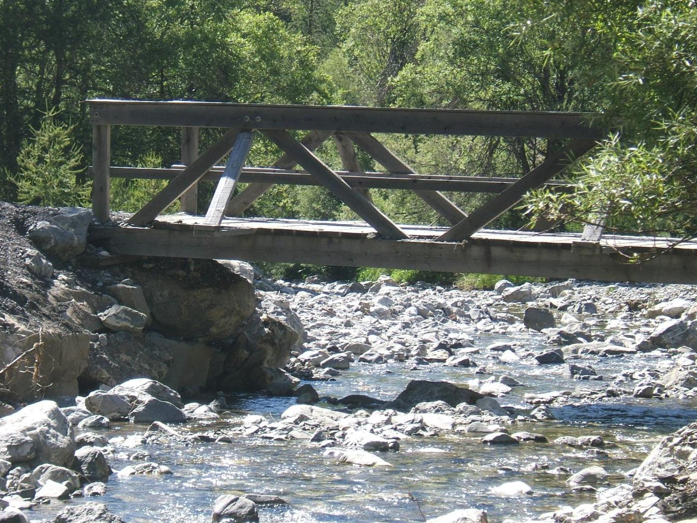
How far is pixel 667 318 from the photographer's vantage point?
39042mm

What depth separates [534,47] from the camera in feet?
162

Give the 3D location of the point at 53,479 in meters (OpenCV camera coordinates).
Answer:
(-1.99, 1.47, 12.65)

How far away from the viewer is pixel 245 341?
23.3m

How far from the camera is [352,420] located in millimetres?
18105

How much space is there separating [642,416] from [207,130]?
121ft

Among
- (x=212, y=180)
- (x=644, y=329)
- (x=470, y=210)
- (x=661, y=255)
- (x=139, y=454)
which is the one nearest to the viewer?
(x=139, y=454)

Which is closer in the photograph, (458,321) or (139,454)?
(139,454)

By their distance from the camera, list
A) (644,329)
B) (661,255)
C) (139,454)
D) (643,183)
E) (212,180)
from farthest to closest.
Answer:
(644,329), (212,180), (661,255), (139,454), (643,183)

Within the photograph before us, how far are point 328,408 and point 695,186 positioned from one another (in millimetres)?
10193

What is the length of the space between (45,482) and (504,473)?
3.96 meters

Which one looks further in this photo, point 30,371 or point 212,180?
point 212,180

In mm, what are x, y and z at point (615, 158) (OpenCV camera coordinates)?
(1518, -582, 10584)

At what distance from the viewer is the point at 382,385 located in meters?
23.5

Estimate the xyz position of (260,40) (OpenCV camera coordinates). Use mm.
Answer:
(-2996, -7543, 63669)

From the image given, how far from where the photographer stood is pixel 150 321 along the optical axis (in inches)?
843

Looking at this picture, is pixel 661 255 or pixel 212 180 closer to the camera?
pixel 661 255

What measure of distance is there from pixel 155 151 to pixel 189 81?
5.04m

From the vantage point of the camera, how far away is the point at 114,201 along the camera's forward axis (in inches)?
1608

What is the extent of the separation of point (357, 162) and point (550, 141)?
19.3 metres

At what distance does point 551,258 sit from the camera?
63.6 feet

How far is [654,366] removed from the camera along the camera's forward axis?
89.9 ft

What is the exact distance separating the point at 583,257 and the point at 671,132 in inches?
333
